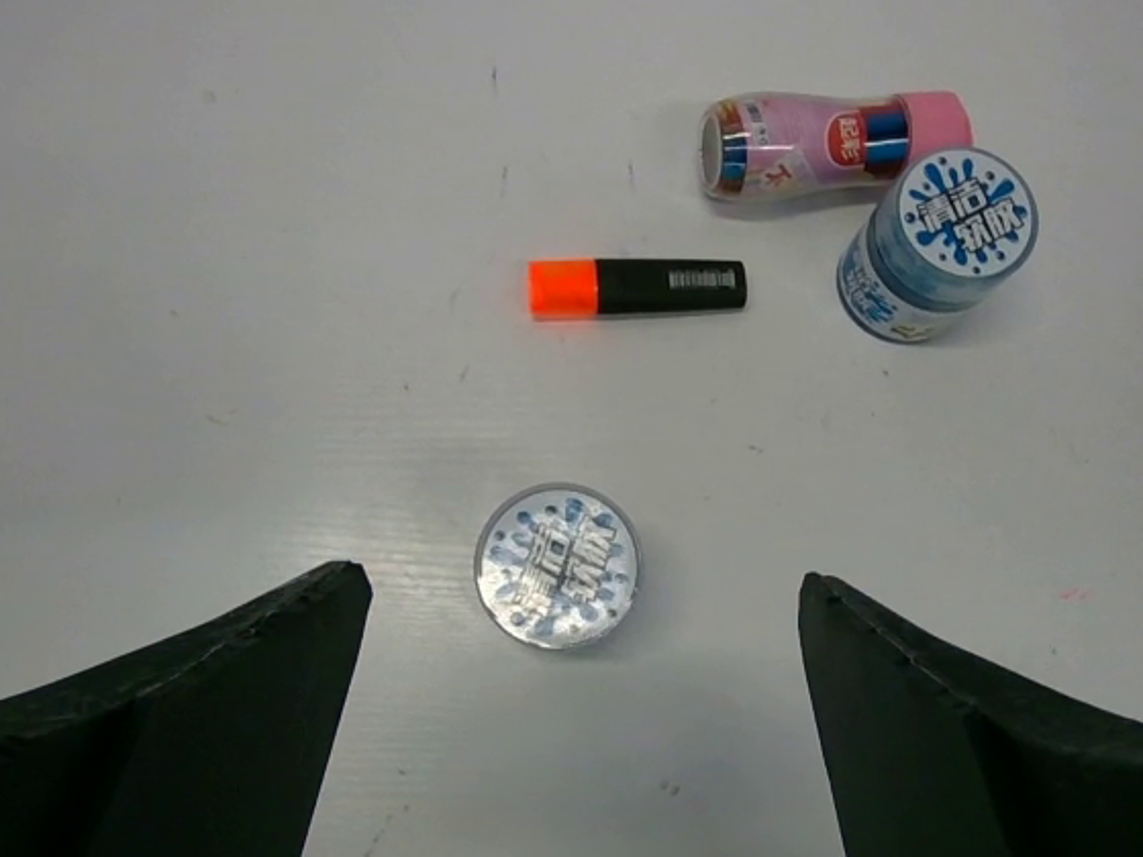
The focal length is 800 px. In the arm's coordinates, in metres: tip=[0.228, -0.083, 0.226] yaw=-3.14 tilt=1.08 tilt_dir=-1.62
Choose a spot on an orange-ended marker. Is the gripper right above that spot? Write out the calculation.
Orange-ended marker: at (566, 286)
Where the gripper would land: (561, 622)
Gap right in the picture ≈ 0.000 m
Gap up in the picture ≈ 0.157 m
Picture right, in the arm's axes = (cos(yaw), sin(yaw)) = (cos(-3.14), sin(-3.14)) = (-1.000, -0.002)
Picture up, in the arm's axes = (-sin(yaw), cos(yaw)) = (0.002, -1.000)
Move = gap right × picture right + gap up × picture up = 0.000 × (-1.000, -0.002) + 0.157 × (0.002, -1.000) = (0.000, -0.157) m
New position = tip + move = (0.228, -0.083) + (0.000, -0.157) = (0.228, -0.240) m
Distance to move = √(0.000² + (-0.157)²) = 0.157 m
Lined up (within 0.02 m)? 0.157 ≥ 0.02, so no
